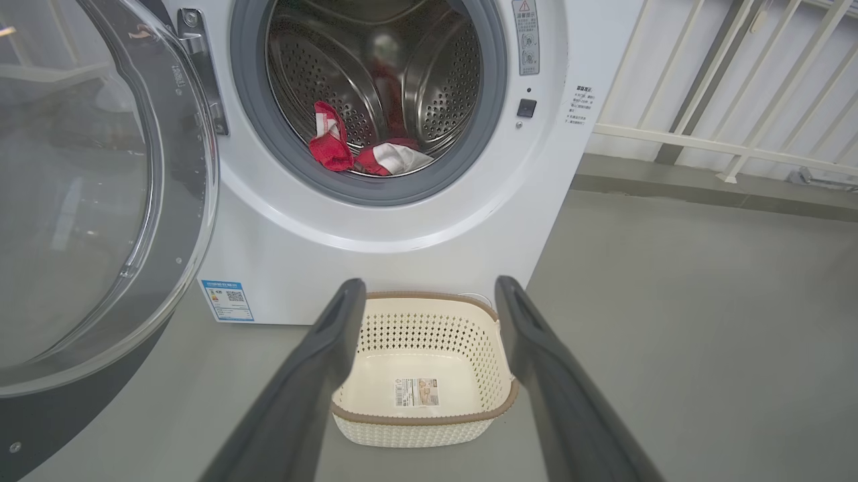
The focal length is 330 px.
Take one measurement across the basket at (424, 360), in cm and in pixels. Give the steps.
True size ≈ 23.4 cm
Edges: (424, 293), (424, 446)
Apparent size = 446 − 293 = 153 px
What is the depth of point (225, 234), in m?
0.489
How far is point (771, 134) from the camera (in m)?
1.325
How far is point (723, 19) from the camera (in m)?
1.135
